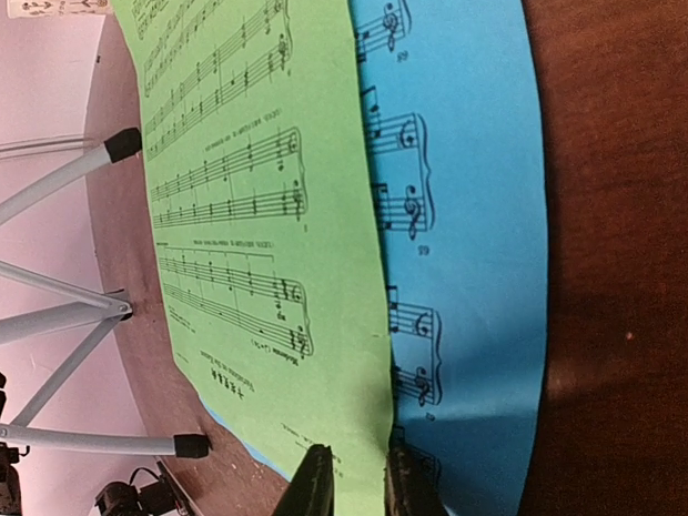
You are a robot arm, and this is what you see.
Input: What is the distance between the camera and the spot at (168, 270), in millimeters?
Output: approximately 217 mm
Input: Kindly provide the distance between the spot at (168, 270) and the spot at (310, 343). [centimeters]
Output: approximately 14.8 cm
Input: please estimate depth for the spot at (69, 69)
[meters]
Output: approximately 0.476 m
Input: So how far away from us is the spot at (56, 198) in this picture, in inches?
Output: approximately 26.8 in
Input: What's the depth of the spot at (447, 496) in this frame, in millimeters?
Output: approximately 81 mm
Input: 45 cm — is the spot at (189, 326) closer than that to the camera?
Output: yes
